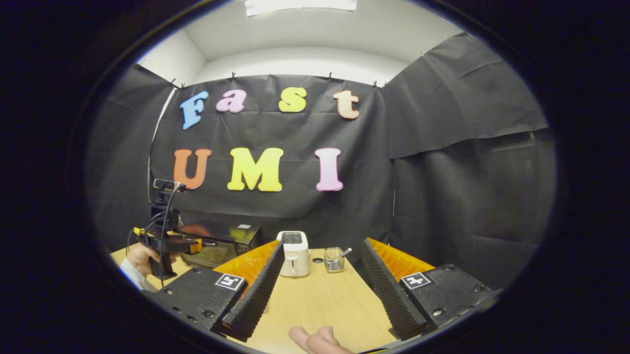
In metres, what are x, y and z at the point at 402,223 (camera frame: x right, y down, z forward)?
(0.545, 0.312, 0.877)

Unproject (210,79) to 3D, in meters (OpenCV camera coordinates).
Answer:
(-0.863, -0.925, 0.797)

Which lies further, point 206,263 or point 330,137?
point 330,137

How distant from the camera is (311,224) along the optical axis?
998 millimetres

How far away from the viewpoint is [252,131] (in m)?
0.952

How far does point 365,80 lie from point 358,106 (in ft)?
1.336

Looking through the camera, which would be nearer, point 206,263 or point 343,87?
point 206,263

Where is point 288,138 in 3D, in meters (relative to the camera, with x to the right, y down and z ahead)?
(-0.189, -0.318, 1.016)

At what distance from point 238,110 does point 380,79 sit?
4.286 feet

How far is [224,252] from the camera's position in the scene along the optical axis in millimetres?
471

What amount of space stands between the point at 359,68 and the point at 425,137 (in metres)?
1.106

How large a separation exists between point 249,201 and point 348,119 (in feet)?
3.057

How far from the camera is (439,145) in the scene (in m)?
0.588

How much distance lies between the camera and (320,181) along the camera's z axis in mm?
1016

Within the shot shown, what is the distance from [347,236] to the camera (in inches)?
39.99

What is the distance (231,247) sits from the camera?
0.450 m

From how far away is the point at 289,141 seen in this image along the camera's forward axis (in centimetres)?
101.4

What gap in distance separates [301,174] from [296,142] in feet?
0.804

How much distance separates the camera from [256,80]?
3.063 ft

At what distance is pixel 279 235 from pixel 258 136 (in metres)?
0.711
